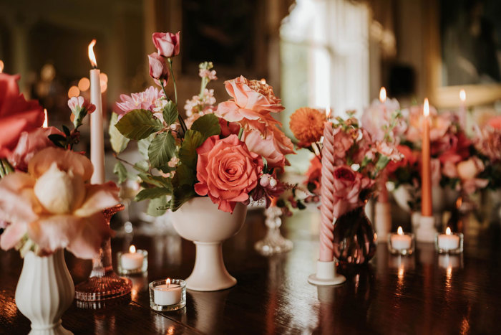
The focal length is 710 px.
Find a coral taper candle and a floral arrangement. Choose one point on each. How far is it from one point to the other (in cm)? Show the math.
Coral taper candle: at (328, 193), depth ≈ 108.6 cm
Floral arrangement: at (202, 140), depth ≈ 99.2 cm
Difference across the image ≈ 20.2 cm
Depth difference = 108.6 − 99.2 = 9.4 cm
Total distance = √(difference across the image² + depth difference²) = √(20.2² + 9.4²) = 22.3 cm
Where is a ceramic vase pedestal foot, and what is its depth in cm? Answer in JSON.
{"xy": [210, 269], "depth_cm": 106.7}
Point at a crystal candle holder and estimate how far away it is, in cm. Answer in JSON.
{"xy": [167, 295], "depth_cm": 96.2}
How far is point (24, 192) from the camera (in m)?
0.78
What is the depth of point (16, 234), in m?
0.78
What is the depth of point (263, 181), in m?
0.98
